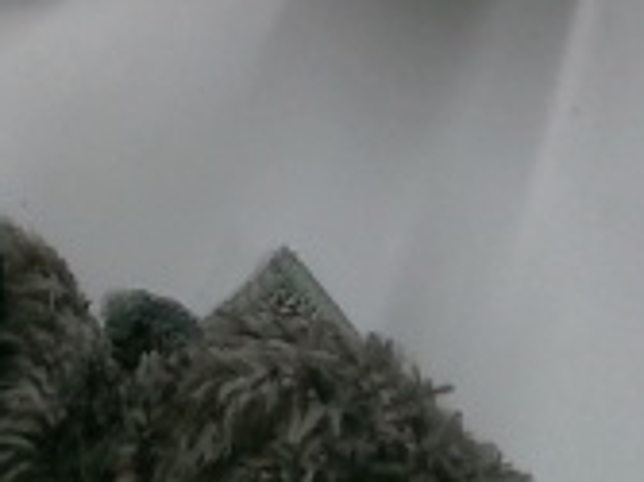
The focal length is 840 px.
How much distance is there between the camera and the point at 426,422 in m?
0.106

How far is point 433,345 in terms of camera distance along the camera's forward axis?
0.606 feet

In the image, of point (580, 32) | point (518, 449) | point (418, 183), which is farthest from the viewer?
point (580, 32)

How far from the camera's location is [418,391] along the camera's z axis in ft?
0.343

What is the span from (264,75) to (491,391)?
9.2 cm

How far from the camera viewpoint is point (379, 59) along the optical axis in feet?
0.698

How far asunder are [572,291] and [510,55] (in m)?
0.065

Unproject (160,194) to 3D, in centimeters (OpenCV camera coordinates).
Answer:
(-3.7, -1.1, 19.0)

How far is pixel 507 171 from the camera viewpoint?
0.204 m

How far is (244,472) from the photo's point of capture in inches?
3.66

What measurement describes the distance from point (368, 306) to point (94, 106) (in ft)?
0.263

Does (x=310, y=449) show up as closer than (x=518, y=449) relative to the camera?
Yes

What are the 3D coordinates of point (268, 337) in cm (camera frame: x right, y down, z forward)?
(-0.6, 1.1, 9.9)

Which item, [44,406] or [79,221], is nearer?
[44,406]

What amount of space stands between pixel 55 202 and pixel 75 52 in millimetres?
41

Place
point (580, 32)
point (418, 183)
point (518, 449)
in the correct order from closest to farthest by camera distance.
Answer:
point (518, 449)
point (418, 183)
point (580, 32)

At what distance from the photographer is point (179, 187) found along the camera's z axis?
7.52 inches

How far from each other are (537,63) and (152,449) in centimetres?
16.1

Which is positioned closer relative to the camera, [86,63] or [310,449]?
[310,449]

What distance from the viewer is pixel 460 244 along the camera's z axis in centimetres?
19.5

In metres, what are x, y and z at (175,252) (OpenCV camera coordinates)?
(-0.033, 0.002, 0.185)

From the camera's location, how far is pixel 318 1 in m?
0.217
